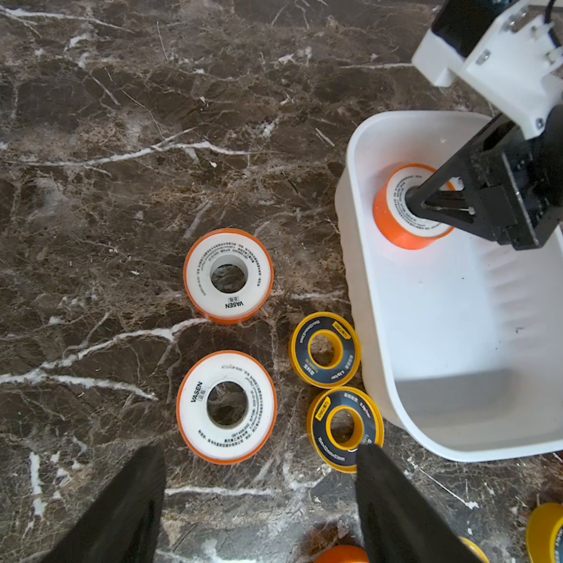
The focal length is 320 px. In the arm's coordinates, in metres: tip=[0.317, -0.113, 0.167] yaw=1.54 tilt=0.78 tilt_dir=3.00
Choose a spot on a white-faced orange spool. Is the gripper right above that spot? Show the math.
White-faced orange spool: at (227, 406)
Where the gripper would land: (236, 418)
Gap right in the image ~ -0.006 m
Gap up in the image ~ 0.007 m
Image right, in the arm's axes = (cos(yaw), sin(yaw)) = (cos(1.54), sin(1.54)) = (0.031, 1.000)
Image up, in the arm's axes = (-sin(yaw), cos(yaw)) = (-1.000, 0.031)
Move = gap right * image right + gap up * image up = -0.006 * (0.031, 1.000) + 0.007 * (-1.000, 0.031) = (-0.007, -0.006) m
Target = tip + move = (0.317, -0.113) + (-0.007, -0.006) = (0.310, -0.119) m
Length of the move = sqrt((-0.007)**2 + (-0.006)**2) = 0.009 m
Lined up (within 0.02 m)? 0.009 < 0.02, so yes
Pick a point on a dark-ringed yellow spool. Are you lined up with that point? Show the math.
Dark-ringed yellow spool: at (345, 429)
Where the gripper would land: (236, 418)
Gap right in the image ~ 0.087 m
Gap up in the image ~ -0.009 m
Image right, in the arm's axes = (cos(yaw), sin(yaw)) = (cos(1.54), sin(1.54)) = (0.031, 1.000)
Image up, in the arm's axes = (-sin(yaw), cos(yaw)) = (-1.000, 0.031)
Move = gap right * image right + gap up * image up = 0.087 * (0.031, 1.000) + (-0.009) * (-1.000, 0.031) = (0.012, 0.087) m
Target = tip + move = (0.317, -0.113) + (0.012, 0.087) = (0.329, -0.026) m
Length of the move = sqrt(0.012**2 + 0.087**2) = 0.088 m
Lined up (within 0.02 m)? 0.088 >= 0.02, so no
